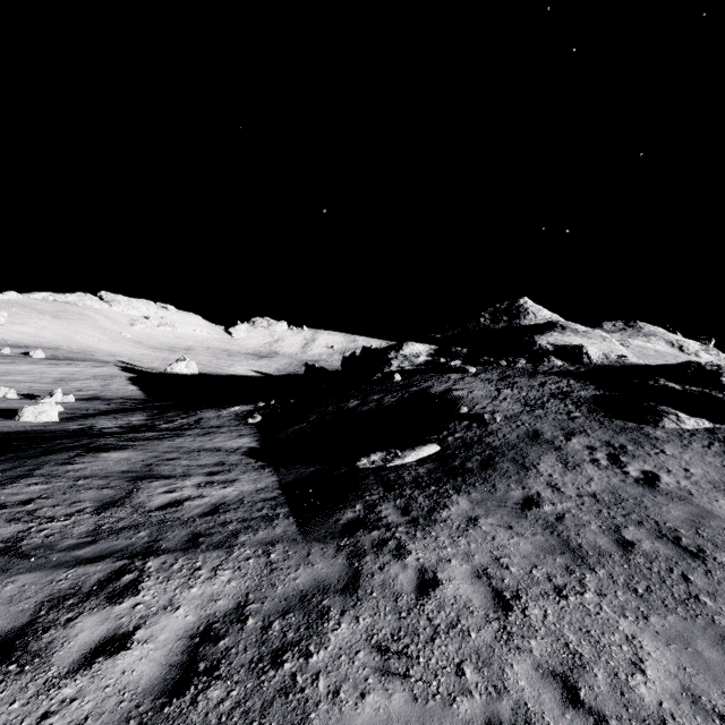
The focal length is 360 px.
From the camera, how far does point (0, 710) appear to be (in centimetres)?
348

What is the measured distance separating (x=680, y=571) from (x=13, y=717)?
29.5 feet

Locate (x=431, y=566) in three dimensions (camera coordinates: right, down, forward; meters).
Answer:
(1.12, 3.34, 5.92)

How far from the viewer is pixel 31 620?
4441 mm

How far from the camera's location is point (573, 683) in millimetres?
3984

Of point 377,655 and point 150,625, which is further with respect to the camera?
point 150,625

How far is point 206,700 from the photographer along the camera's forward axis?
12.0 ft

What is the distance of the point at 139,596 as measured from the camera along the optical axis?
4938 mm

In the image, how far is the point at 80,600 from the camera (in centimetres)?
478

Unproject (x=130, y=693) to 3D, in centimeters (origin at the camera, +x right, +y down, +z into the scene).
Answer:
(-239, 342, 374)

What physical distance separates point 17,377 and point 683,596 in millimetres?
55961

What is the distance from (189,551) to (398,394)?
1634 centimetres

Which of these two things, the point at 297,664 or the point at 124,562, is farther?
the point at 124,562

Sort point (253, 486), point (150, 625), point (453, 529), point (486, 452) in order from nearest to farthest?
point (150, 625) < point (453, 529) < point (253, 486) < point (486, 452)

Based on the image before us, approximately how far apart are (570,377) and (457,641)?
22.5 metres

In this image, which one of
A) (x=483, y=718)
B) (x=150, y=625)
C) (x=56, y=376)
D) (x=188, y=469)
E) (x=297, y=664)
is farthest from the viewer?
(x=56, y=376)

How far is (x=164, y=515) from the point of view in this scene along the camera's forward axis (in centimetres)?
754

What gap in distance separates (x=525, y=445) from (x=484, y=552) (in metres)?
6.79

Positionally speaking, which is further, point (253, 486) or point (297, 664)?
point (253, 486)

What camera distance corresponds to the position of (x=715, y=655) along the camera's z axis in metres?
4.45

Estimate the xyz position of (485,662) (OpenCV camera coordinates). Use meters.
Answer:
(1.42, 3.46, 4.19)

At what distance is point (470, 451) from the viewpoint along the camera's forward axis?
1204 centimetres

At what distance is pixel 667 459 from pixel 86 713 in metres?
14.4
